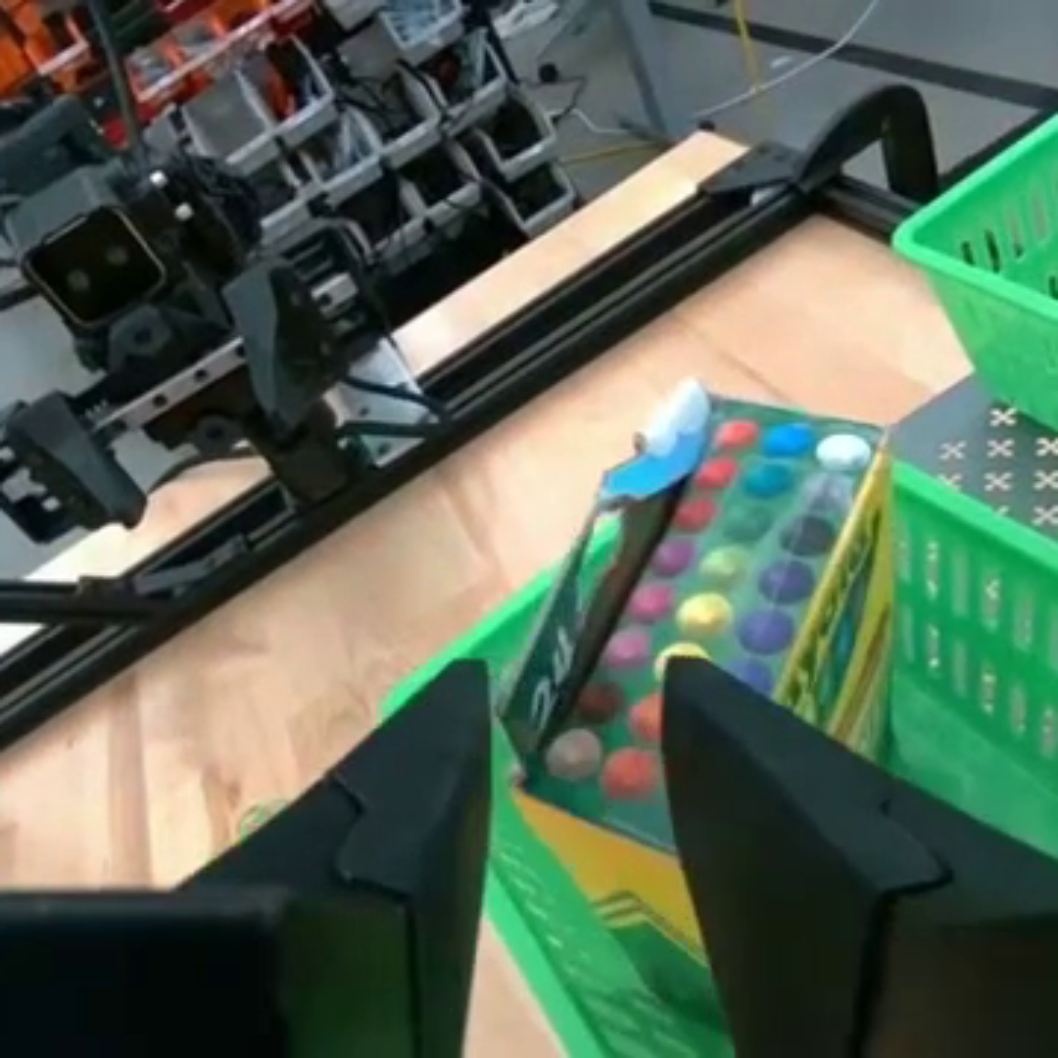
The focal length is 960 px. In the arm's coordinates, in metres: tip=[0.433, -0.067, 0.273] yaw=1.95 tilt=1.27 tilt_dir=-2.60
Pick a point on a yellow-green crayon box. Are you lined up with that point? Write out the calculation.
Yellow-green crayon box: pixel (742, 583)
Where the gripper would land if lowered straight down: (598, 733)
Error right in the image ~ 0.021 m
Error up in the image ~ 0.018 m
Image right, in the arm's axes = (cos(yaw), sin(yaw)) = (cos(1.95), sin(1.95)) = (-0.370, 0.929)
Image up, in the arm's axes = (-sin(yaw), cos(yaw)) = (-0.929, -0.370)
Move = error right * image right + error up * image up = 0.021 * (-0.370, 0.929) + 0.018 * (-0.929, -0.370) = (-0.024, 0.013) m
Goal = tip + move = (0.433, -0.067) + (-0.024, 0.013) = (0.409, -0.054) m
Length of the move = sqrt((-0.024)**2 + 0.013**2) = 0.027 m
Lined up (within 0.02 m)? 0.027 >= 0.02, so no
